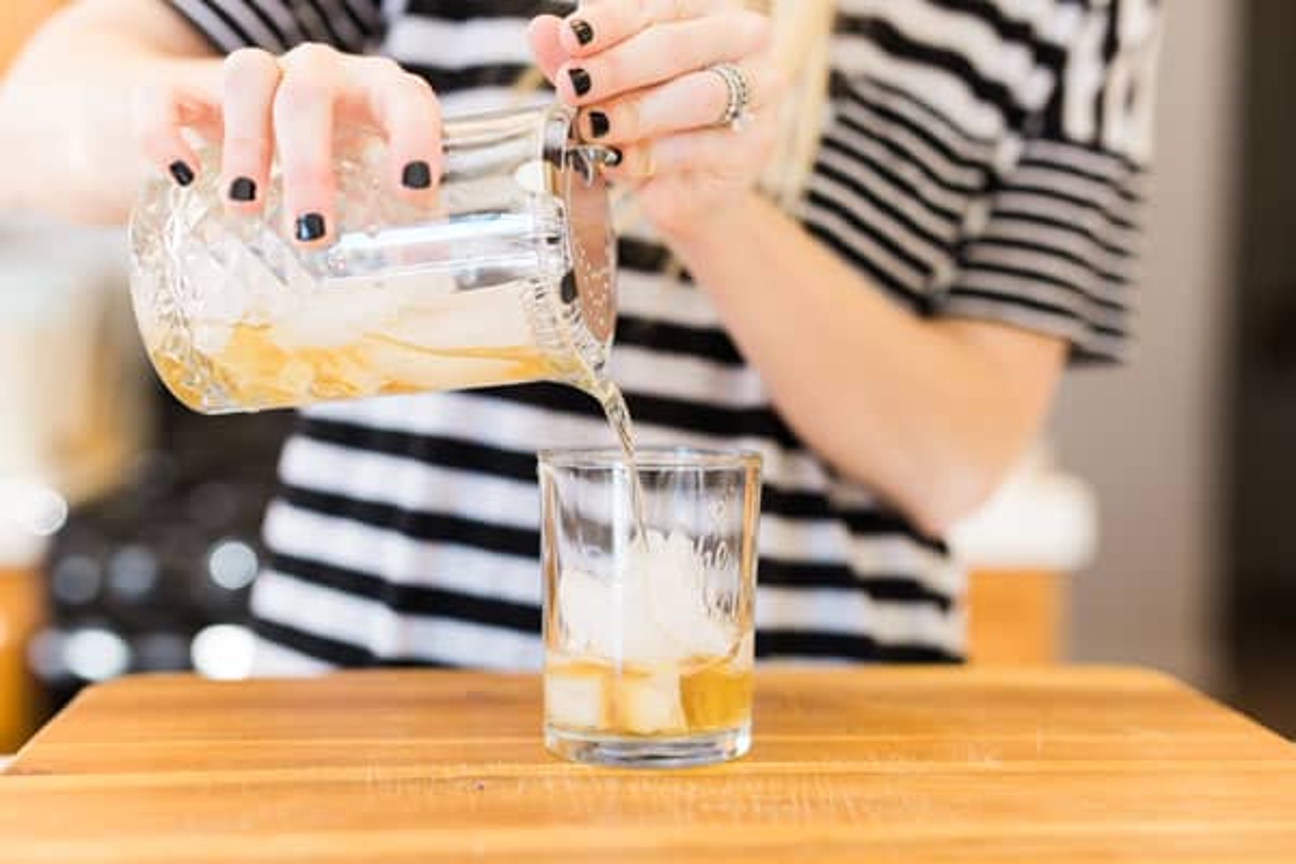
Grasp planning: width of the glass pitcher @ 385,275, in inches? 3.0 inches
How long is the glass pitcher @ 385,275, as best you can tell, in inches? 5.6 inches
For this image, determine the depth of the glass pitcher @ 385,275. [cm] 79.3 centimeters
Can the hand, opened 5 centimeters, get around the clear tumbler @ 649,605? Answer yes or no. No
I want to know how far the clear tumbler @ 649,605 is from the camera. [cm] 80.8 centimeters
